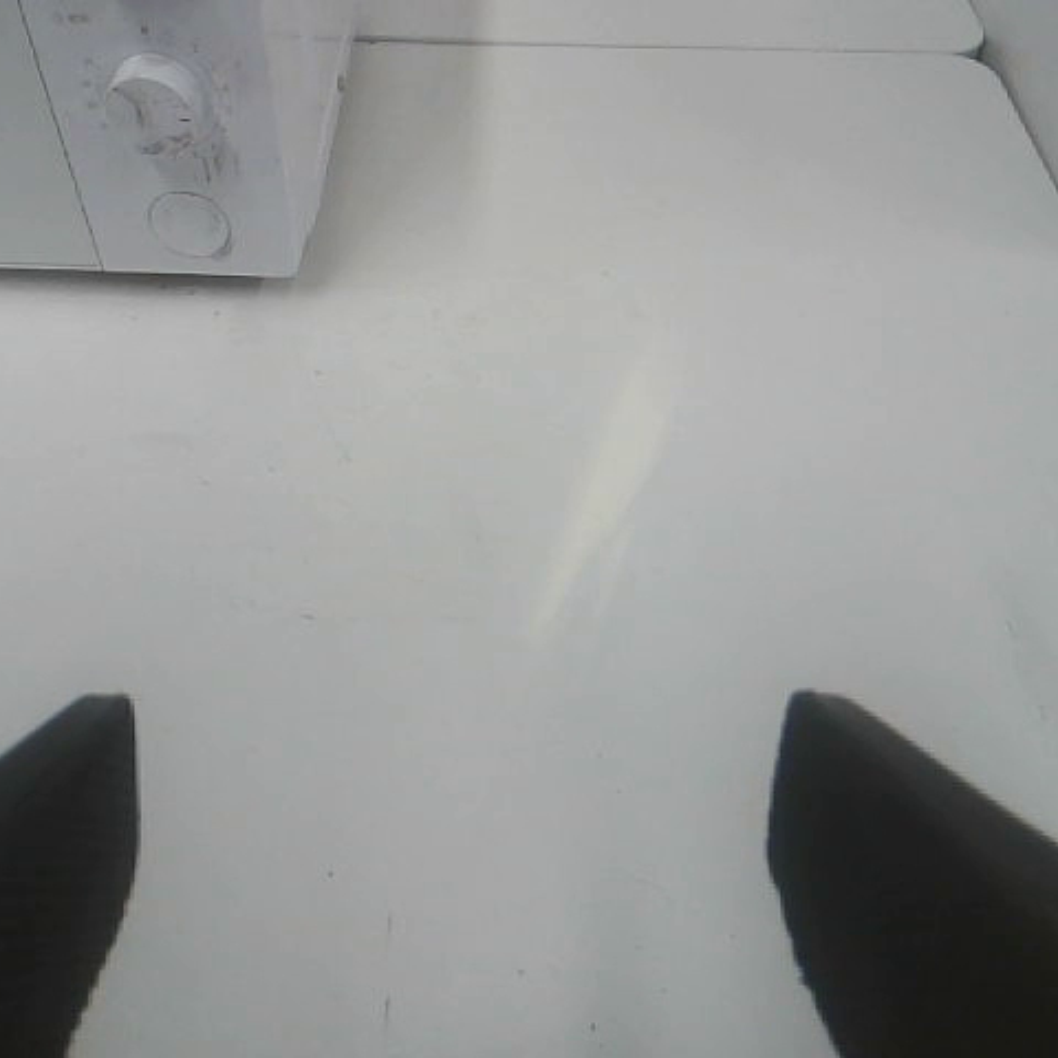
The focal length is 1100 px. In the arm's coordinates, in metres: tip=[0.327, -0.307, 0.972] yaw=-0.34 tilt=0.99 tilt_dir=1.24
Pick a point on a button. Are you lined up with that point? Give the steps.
Button: at (190, 225)
Going straight down, the gripper lands: below the picture
Error right in the picture ≈ -0.115 m
Error up in the picture ≈ 0.339 m
Picture right, in the arm's axes = (cos(yaw), sin(yaw)) = (cos(-0.34), sin(-0.34)) = (0.943, -0.333)
Picture up, in the arm's axes = (-sin(yaw), cos(yaw)) = (0.333, 0.943)
Move = error right · picture right + error up · picture up = -0.115 · (0.943, -0.333) + 0.339 · (0.333, 0.943) = (0.004, 0.358) m
New position = tip + move = (0.327, -0.307) + (0.004, 0.358) = (0.331, 0.051) m
Length of the move = √(0.004² + 0.358²) = 0.358 m
Lined up (within 0.02 m)? 0.358 ≥ 0.02, so no
